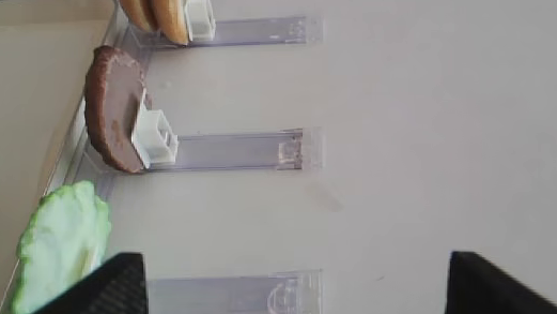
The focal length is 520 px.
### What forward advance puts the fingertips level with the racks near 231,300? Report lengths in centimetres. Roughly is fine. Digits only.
18

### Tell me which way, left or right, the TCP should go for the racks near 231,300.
left

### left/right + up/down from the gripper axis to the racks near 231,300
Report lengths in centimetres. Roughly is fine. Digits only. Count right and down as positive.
(-4, 13)

